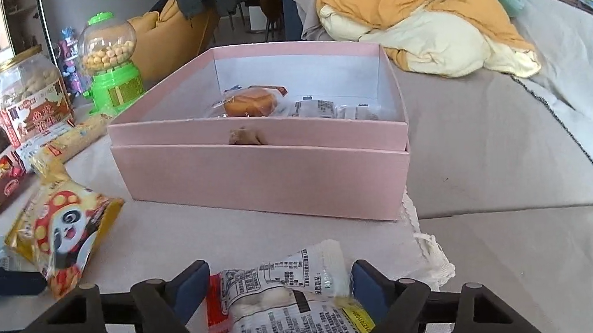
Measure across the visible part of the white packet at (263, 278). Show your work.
Actual size: about 6.2 cm
Endpoints: (220, 285), (345, 266)
Size in the image = sqrt((345 - 220)^2 + (285 - 266)^2) = 126 px
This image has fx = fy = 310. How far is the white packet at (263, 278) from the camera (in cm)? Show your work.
Distance = focal length * actual size / size in the image = 310 * 6.2 / 126 = 15.3 cm
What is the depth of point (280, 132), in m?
0.163
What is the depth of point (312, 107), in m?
0.286
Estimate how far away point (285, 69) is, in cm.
32.2
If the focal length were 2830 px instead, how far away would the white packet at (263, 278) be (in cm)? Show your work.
Distance = focal length * actual size / size in the image = 2830 * 6.2 / 126 = 139.3 cm
